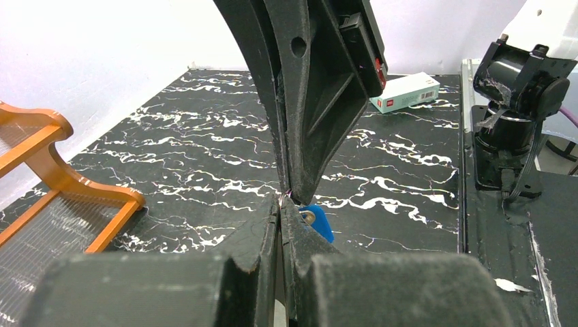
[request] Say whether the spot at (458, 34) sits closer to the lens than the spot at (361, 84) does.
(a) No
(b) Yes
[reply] a
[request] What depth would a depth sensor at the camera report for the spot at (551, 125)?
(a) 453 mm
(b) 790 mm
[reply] a
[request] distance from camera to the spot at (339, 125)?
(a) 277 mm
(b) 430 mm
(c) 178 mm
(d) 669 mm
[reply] c
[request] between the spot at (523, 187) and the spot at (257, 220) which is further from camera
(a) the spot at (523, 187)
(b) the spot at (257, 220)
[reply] a
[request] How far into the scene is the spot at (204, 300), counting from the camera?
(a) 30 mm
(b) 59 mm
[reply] a
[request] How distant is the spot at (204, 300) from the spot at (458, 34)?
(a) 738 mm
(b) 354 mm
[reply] a
